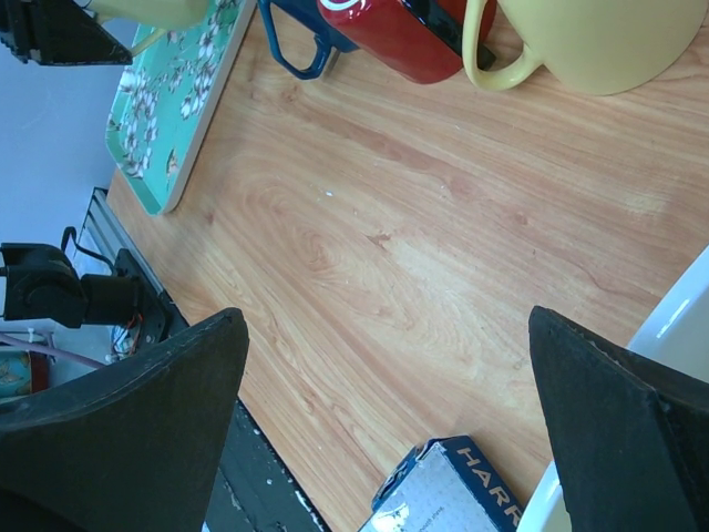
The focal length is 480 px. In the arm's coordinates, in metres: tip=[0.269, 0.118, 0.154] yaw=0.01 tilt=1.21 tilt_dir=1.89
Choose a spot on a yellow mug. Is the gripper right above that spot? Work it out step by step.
Yellow mug: pixel (606, 43)
Where the gripper would land: (548, 340)
Gap right in the image ≈ 0.057 m
Gap up in the image ≈ 0.126 m
Image right, in the arm's axes = (cos(yaw), sin(yaw)) = (cos(0.01), sin(0.01)) = (1.000, 0.010)
Image up, in the arm's axes = (-sin(yaw), cos(yaw)) = (-0.010, 1.000)
Move = gap right × image right + gap up × image up = 0.057 × (1.000, 0.010) + 0.126 × (-0.010, 1.000) = (0.056, 0.127) m
Goal = tip + move = (0.269, 0.118) + (0.056, 0.127) = (0.325, 0.245) m
Length of the move = √(0.056² + 0.127²) = 0.139 m
Lined up (within 0.02 m)? 0.139 ≥ 0.02, so no
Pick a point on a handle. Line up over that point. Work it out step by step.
Handle: pixel (505, 78)
Where the gripper would land: (548, 340)
Gap right in the image ≈ -0.004 m
Gap up in the image ≈ 0.151 m
Image right, in the arm's axes = (cos(yaw), sin(yaw)) = (cos(0.01), sin(0.01)) = (1.000, 0.010)
Image up, in the arm's axes = (-sin(yaw), cos(yaw)) = (-0.010, 1.000)
Move = gap right × image right + gap up × image up = -0.004 × (1.000, 0.010) + 0.151 × (-0.010, 1.000) = (-0.006, 0.151) m
Goal = tip + move = (0.269, 0.118) + (-0.006, 0.151) = (0.263, 0.269) m
Length of the move = √((-0.006)² + 0.151²) = 0.151 m
Lined up already (within 0.02 m)? 0.151 ≥ 0.02, so no
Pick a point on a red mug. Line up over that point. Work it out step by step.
Red mug: pixel (408, 30)
Where the gripper would land: (548, 340)
Gap right in the image ≈ -0.047 m
Gap up in the image ≈ 0.182 m
Image right, in the arm's axes = (cos(yaw), sin(yaw)) = (cos(0.01), sin(0.01)) = (1.000, 0.010)
Image up, in the arm's axes = (-sin(yaw), cos(yaw)) = (-0.010, 1.000)
Move = gap right × image right + gap up × image up = -0.047 × (1.000, 0.010) + 0.182 × (-0.010, 1.000) = (-0.049, 0.182) m
Goal = tip + move = (0.269, 0.118) + (-0.049, 0.182) = (0.220, 0.300) m
Length of the move = √((-0.049)² + 0.182²) = 0.188 m
Lined up already (within 0.02 m)? 0.188 ≥ 0.02, so no
